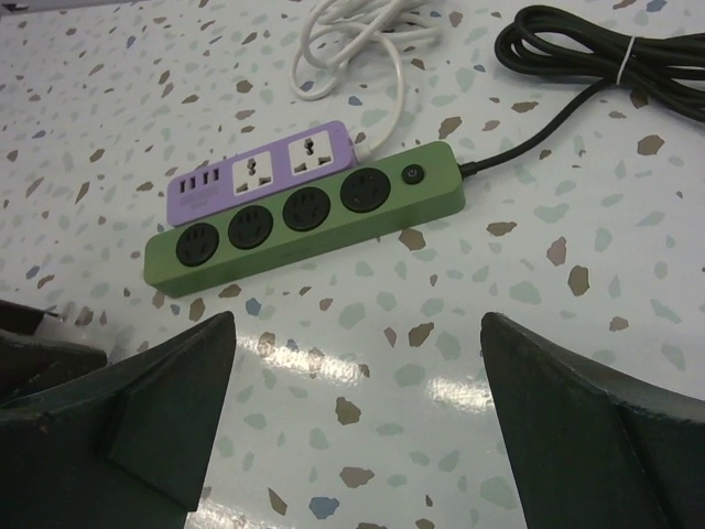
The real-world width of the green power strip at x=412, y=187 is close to 0.051 m.
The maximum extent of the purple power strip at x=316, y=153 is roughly 0.159 m.
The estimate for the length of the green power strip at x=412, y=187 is 0.246 m.
